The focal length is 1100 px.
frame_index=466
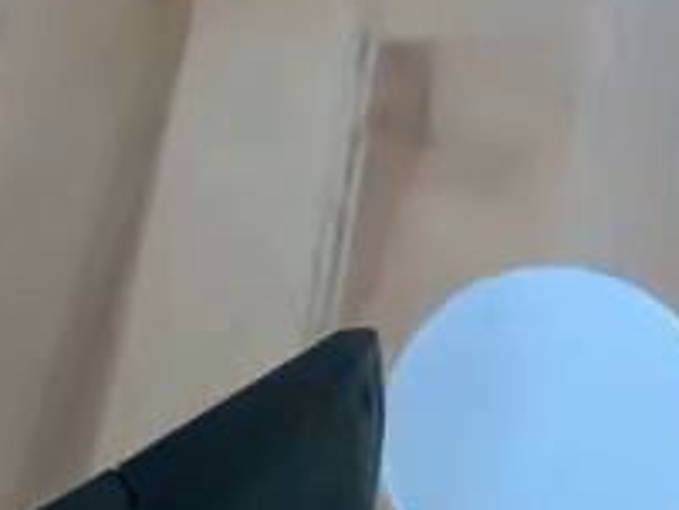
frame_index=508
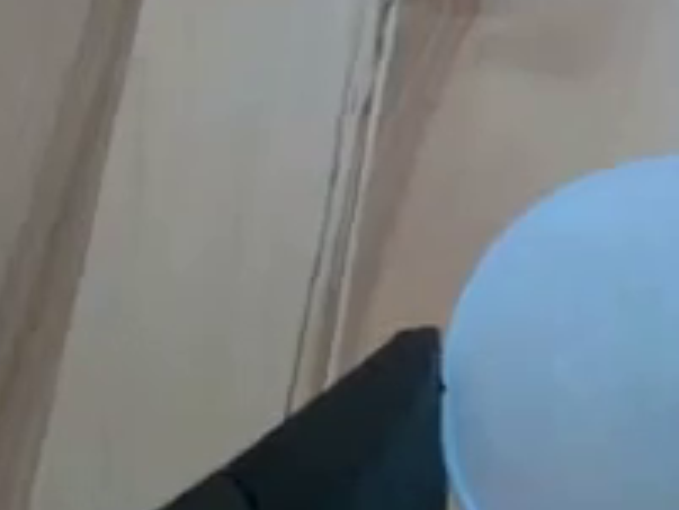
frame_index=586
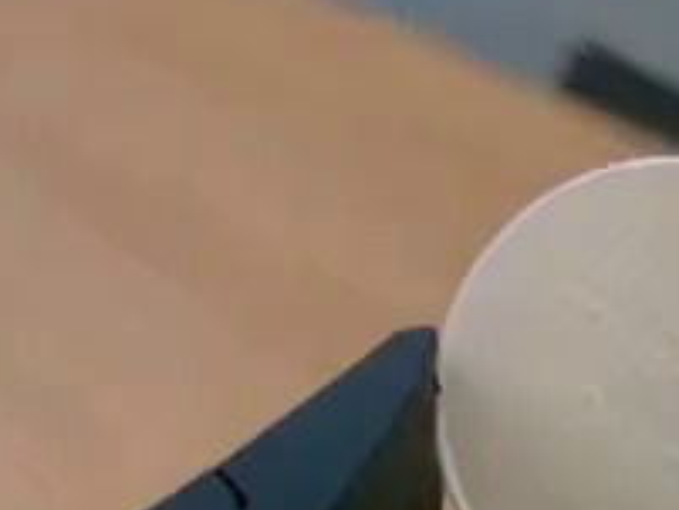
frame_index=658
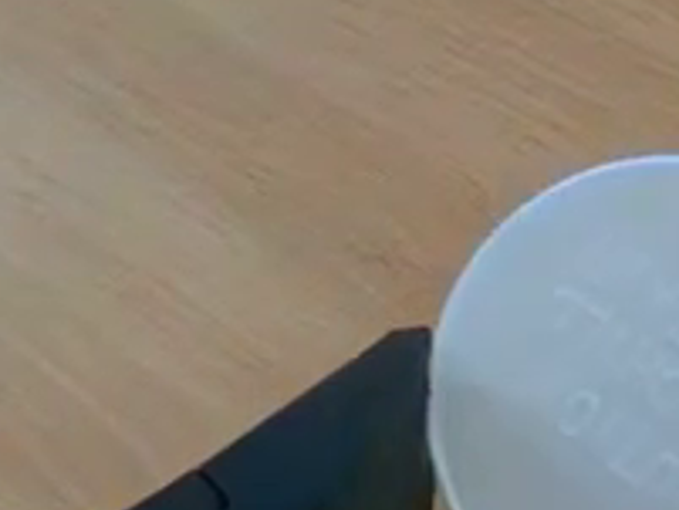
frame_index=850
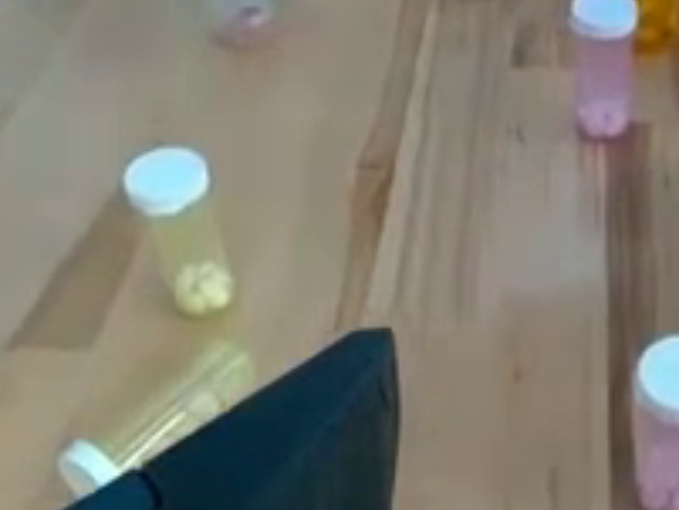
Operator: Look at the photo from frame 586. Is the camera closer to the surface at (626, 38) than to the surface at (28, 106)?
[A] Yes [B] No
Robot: [B]
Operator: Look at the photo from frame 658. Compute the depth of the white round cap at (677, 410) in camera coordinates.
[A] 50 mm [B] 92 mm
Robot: [B]
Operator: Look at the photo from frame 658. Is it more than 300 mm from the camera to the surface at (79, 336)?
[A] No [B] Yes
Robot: [A]
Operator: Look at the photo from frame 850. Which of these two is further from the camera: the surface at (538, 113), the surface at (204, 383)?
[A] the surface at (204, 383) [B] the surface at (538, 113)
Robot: [B]
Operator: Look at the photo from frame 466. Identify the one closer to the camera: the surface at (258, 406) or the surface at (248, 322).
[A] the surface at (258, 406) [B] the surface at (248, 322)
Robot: [A]
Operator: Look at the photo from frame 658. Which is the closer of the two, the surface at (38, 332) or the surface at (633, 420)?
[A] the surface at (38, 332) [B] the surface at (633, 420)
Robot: [B]
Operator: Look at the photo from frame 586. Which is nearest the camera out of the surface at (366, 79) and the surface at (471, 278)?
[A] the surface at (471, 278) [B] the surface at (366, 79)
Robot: [A]
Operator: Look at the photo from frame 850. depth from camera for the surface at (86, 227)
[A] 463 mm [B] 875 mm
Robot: [A]
